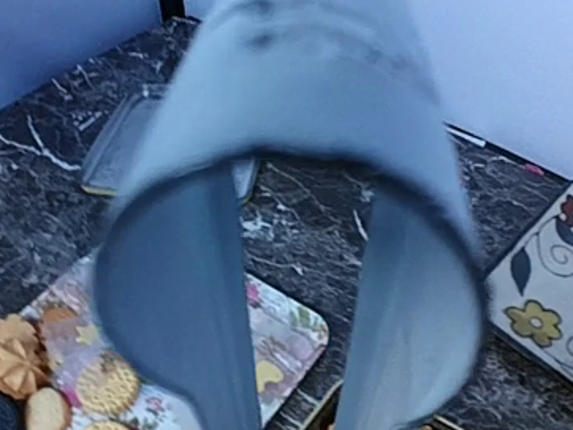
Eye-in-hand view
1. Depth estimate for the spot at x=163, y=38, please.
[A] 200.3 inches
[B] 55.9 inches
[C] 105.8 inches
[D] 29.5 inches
D
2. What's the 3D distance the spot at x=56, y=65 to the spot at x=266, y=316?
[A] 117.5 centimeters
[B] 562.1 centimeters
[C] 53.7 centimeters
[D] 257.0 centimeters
C
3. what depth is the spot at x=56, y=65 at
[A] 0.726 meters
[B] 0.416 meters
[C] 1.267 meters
A
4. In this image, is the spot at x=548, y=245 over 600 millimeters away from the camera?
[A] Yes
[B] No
B
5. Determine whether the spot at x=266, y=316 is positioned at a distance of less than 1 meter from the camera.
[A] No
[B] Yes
B
